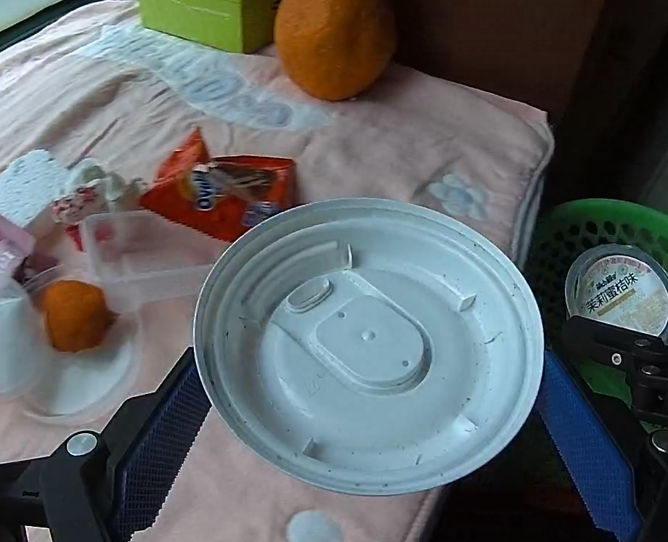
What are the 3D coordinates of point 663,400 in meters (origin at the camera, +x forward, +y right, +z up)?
(0.125, 0.117, -0.050)

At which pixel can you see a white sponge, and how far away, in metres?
[23, 189], 0.251 metres

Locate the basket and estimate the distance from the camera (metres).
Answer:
(611, 225), 0.401 metres

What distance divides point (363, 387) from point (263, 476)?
3.88 inches

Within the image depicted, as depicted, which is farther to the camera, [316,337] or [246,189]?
[246,189]

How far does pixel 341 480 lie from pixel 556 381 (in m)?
0.056

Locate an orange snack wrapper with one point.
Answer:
(226, 191)

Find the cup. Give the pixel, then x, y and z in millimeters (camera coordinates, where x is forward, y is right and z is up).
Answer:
(623, 294), at (203, 153, -15)

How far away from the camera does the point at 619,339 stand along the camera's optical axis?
162mm

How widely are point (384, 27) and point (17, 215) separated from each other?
1.033ft

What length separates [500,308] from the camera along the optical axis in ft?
0.399

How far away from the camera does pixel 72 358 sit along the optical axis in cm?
20.9

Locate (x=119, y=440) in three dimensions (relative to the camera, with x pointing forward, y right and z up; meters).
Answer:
(0.078, -0.043, -0.035)

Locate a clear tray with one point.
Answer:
[136, 258]

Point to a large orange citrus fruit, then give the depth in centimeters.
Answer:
[336, 22], 31.1 centimeters

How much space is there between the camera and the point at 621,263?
0.209 m

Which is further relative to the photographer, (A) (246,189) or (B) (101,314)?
(A) (246,189)

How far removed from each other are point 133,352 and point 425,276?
6.33 inches

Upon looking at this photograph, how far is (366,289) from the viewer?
0.134 metres

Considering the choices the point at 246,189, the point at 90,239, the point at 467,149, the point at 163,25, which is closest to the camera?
the point at 90,239

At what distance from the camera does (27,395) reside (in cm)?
19.3

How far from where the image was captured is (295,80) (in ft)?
1.200

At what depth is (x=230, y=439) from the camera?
191mm
